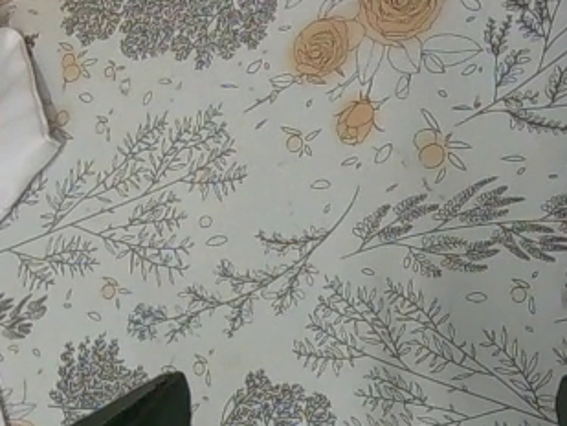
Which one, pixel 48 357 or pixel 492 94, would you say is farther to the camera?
pixel 48 357

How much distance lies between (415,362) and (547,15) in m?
0.147

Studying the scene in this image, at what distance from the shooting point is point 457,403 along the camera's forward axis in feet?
0.878

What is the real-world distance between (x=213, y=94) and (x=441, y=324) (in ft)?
0.506

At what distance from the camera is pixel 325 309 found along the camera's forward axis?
302mm

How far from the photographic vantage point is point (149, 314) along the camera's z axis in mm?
344

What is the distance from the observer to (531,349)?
259 millimetres

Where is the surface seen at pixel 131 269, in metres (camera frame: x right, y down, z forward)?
(-0.072, 0.027, 0.353)

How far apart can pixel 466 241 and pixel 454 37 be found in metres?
0.086

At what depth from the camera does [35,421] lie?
0.363 meters

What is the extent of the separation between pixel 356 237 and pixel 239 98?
0.296ft

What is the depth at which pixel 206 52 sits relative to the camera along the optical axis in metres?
0.358

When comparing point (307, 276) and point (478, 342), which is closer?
point (478, 342)

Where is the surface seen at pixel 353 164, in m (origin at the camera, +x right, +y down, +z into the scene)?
(0.030, -0.020, 0.310)

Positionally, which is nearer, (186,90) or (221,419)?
(221,419)

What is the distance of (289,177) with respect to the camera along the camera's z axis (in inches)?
12.74

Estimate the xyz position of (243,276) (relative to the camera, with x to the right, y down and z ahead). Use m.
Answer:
(-0.017, 0.029, 0.324)

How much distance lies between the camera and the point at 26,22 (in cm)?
41.9

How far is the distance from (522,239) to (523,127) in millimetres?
45

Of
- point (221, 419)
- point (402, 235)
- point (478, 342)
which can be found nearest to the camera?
point (478, 342)

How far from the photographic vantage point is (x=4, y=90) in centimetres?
40.5

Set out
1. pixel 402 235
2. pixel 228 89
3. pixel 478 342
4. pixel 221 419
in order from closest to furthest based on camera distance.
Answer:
pixel 478 342, pixel 402 235, pixel 221 419, pixel 228 89
